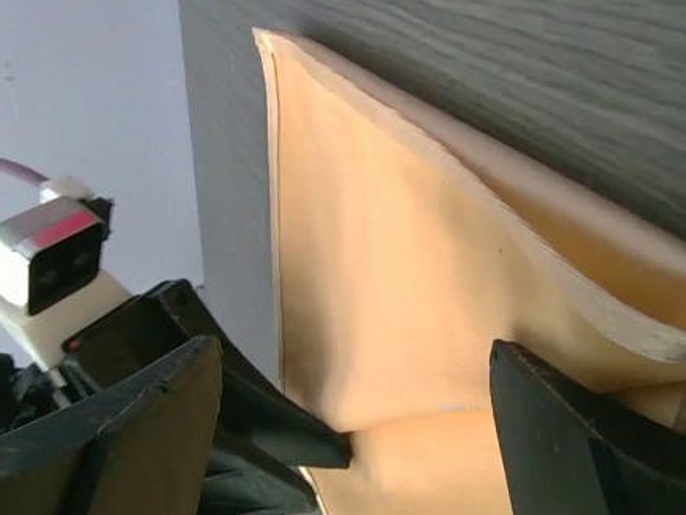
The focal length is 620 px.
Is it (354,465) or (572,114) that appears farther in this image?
(354,465)

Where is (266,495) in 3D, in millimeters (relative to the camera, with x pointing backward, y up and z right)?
(-267, -103, -33)

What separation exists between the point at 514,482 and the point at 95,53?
0.651m

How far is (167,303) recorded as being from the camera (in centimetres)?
30.4

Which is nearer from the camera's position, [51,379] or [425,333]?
[425,333]

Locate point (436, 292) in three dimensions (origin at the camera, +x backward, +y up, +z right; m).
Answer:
(-0.173, -0.010, 0.026)

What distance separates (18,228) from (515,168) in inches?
8.61

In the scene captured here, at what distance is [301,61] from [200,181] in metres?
0.435

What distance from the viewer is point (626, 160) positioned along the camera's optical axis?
10.9 centimetres

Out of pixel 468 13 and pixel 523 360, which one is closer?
pixel 523 360

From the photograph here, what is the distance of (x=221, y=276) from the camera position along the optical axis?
60.4 centimetres

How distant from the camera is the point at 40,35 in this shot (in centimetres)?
62.5

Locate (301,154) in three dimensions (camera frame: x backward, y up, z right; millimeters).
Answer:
(-253, 41, -16)

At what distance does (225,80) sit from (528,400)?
14.79 inches

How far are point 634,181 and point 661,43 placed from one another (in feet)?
0.075

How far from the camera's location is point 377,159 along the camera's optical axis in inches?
7.53

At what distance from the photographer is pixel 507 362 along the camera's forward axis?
132 mm

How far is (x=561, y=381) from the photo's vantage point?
0.109 metres

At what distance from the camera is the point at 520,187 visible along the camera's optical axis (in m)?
0.123

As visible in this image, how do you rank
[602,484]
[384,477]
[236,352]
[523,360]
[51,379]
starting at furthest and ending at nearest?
1. [236,352]
2. [51,379]
3. [384,477]
4. [523,360]
5. [602,484]

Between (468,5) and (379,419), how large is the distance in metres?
0.147

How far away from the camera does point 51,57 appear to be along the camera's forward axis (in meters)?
0.637

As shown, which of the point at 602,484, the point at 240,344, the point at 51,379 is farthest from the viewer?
the point at 240,344
